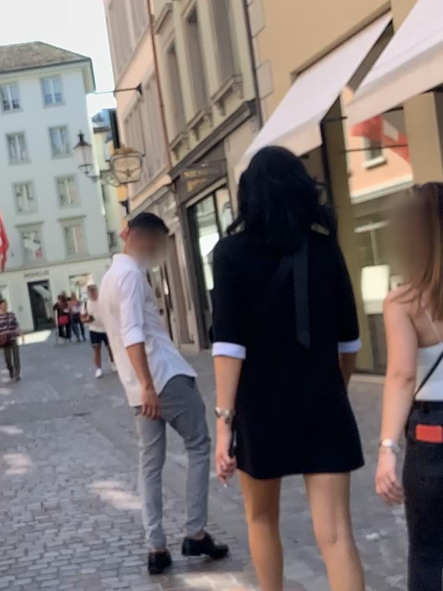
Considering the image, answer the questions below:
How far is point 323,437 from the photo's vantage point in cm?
311

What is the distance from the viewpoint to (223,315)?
3.05 m

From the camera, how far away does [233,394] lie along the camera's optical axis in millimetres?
3022

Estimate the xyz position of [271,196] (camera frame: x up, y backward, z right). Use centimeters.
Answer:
(29, -308, 15)

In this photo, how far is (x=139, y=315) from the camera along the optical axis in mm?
4908

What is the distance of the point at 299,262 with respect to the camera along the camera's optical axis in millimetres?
3096

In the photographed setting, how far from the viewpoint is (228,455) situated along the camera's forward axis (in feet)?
10.1

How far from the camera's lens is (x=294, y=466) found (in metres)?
3.11

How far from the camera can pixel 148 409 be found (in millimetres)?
4803

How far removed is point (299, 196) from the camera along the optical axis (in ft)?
10.2

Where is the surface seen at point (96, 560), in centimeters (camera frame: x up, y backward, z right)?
(-130, -486, -61)

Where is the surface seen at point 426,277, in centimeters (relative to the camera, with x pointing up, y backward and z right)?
(5, -299, 59)
